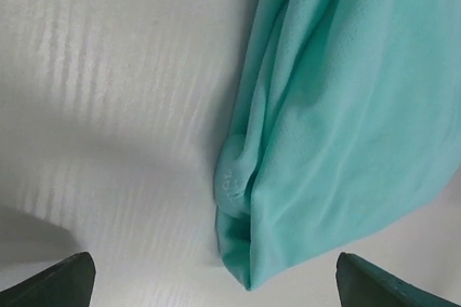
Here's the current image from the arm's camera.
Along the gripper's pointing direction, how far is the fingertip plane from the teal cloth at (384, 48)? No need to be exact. Approx. 0.08 m
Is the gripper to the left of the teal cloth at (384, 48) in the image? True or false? True
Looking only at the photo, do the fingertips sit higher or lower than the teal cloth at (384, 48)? Lower
